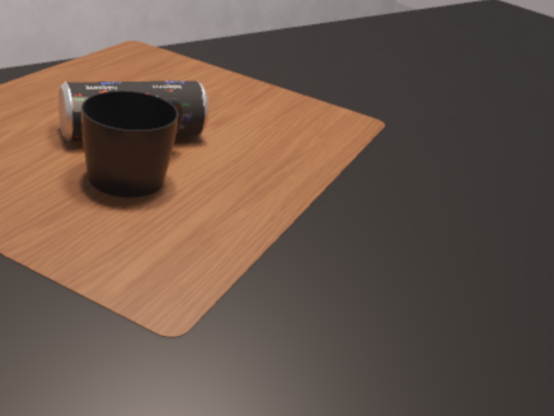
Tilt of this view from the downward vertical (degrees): 59
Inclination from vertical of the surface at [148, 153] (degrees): 4
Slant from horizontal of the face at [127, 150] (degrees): 86
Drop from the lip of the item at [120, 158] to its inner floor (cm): 6
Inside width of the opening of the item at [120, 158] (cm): 8
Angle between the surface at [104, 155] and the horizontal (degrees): 85
